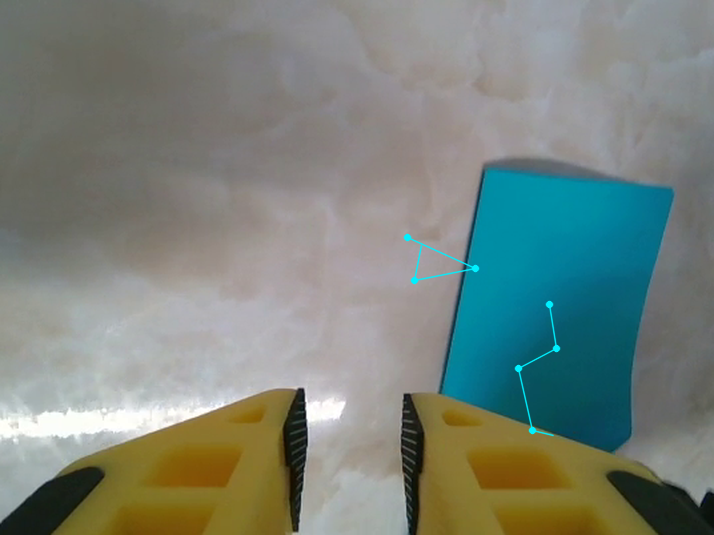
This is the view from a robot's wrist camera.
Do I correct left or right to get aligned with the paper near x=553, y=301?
right

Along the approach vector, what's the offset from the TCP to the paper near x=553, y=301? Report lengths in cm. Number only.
8.4

